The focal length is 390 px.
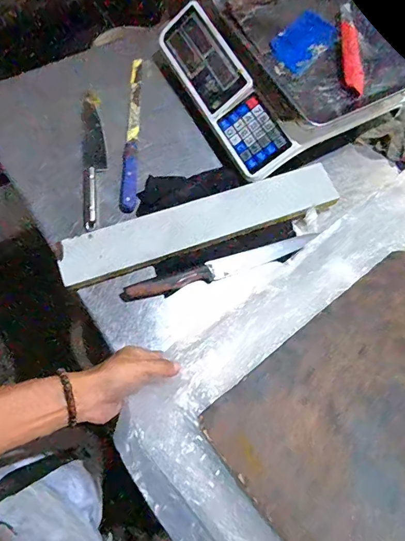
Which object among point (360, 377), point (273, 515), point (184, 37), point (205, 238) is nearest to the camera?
point (273, 515)

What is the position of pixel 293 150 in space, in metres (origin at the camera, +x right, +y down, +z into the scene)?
(0.144, -0.189, 0.622)

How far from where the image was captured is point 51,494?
1.624 ft

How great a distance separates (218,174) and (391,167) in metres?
0.322

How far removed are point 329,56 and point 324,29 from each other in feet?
0.179

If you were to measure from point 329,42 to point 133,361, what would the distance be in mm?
596

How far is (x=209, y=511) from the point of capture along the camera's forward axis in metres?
0.475

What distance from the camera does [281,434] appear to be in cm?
49.6

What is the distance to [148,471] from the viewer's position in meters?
0.470

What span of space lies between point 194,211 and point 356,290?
0.901ft

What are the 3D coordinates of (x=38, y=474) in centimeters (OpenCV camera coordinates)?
(-21.1, 26.2, 50.6)

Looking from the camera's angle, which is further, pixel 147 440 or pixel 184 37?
pixel 184 37

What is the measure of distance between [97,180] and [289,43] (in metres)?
0.385

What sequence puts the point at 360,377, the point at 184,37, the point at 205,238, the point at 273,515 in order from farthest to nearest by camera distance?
the point at 184,37
the point at 205,238
the point at 360,377
the point at 273,515

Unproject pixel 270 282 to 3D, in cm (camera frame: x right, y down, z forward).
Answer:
(10.5, 1.8, 60.3)

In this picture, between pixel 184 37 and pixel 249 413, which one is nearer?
pixel 249 413

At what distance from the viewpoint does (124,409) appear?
474mm

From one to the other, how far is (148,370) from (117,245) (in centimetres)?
21.2

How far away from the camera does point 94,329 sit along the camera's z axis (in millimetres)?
567

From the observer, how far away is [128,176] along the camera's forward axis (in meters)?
0.641

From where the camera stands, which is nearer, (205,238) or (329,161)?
(205,238)

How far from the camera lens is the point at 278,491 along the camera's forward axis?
18.84 inches

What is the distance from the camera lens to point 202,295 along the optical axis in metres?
0.591
